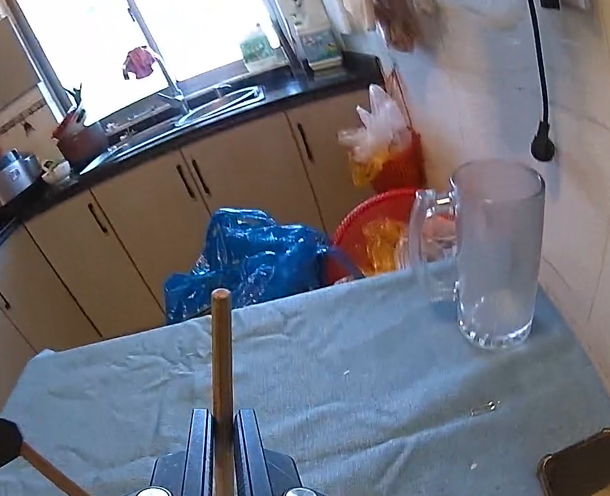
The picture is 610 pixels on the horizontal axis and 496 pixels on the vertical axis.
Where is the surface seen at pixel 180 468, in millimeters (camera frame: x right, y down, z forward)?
(-28, 52, 80)

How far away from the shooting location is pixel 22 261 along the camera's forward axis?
120.9cm

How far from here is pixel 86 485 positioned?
0.923 feet

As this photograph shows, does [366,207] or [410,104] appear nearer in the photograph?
[366,207]

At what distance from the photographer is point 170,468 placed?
7.9 cm

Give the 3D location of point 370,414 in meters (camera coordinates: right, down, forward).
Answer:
(0.059, 0.133, 0.303)

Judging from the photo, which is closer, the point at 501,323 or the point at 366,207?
the point at 501,323

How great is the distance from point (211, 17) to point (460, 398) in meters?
1.79

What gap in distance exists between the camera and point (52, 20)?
1.41m

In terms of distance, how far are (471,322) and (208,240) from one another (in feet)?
2.15

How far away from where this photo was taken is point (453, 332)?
357 millimetres

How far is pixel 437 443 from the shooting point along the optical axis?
0.27 metres

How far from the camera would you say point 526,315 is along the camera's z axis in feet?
1.04

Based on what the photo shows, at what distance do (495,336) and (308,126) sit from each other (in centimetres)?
103.4

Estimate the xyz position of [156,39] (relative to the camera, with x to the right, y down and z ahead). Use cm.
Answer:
(-61.6, -100.2, 155.9)

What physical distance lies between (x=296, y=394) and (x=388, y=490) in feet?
0.42

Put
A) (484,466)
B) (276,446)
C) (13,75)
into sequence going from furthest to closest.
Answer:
1. (13,75)
2. (276,446)
3. (484,466)

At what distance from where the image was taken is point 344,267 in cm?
68.8

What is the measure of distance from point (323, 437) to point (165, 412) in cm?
16.7

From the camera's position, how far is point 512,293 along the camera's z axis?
0.30 m

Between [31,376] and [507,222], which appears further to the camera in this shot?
[31,376]

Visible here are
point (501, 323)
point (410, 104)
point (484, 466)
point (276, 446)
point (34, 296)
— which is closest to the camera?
point (484, 466)

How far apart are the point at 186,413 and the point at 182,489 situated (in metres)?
0.31
